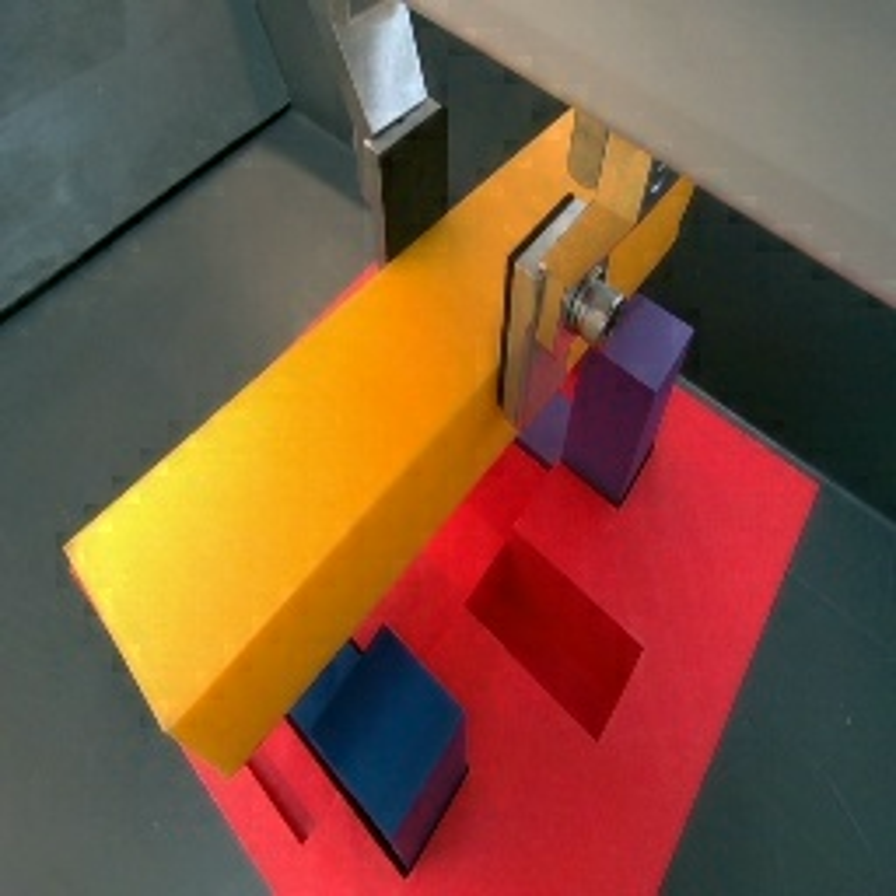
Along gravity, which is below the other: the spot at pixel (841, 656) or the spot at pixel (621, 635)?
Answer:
the spot at pixel (841, 656)
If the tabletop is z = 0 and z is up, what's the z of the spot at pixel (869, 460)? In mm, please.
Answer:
about 21 millimeters
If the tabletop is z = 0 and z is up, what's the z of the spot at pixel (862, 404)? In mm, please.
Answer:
about 41 millimeters
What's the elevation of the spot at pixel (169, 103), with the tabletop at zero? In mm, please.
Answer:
about 34 millimeters
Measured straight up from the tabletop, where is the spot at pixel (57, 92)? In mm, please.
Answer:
about 59 millimeters
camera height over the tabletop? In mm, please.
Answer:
about 258 millimeters
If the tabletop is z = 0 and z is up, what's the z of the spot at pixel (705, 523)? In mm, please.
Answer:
about 54 millimeters
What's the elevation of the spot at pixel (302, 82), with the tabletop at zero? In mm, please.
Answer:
about 25 millimeters
